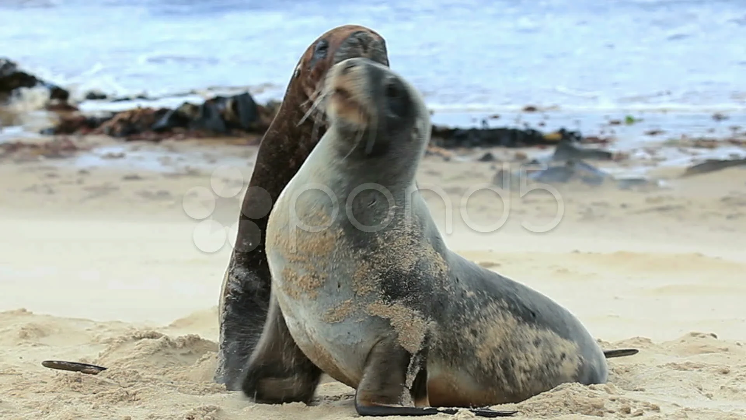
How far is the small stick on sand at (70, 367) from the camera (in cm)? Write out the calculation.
Edges: (42, 361), (104, 370)
Real size ≈ 21.3 cm
Size in the image = √((104 - 42)² + (370 - 361)²) = 63 px
Focal length ≈ 1950 px
Depth = focal length × real size / size in the image = 1950 × 21.3 / 63 = 659.3 cm
